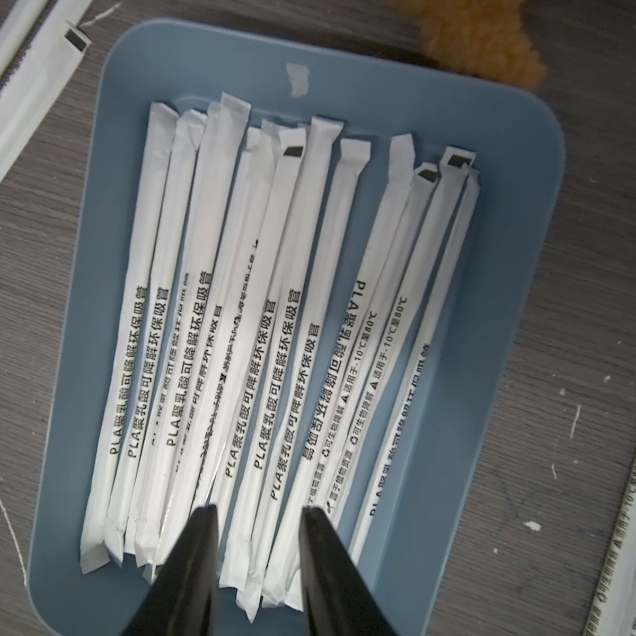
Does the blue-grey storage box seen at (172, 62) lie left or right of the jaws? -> Looks like left.
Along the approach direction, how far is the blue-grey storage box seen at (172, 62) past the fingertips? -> About 0.120 metres, forward only.
